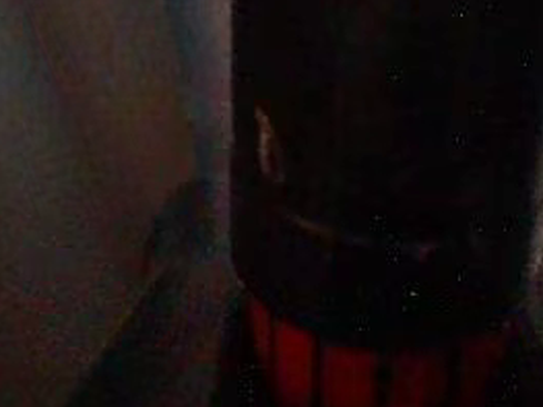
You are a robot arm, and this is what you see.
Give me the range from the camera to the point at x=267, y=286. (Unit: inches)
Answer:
2.5 in.
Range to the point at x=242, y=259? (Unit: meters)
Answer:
0.066 m.
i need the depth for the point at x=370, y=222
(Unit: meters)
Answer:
0.057 m.
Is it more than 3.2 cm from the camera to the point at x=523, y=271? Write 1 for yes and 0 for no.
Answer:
1
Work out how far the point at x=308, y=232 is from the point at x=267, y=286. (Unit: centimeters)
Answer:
0.7 cm.
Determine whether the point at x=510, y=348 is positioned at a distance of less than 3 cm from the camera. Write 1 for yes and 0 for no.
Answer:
0
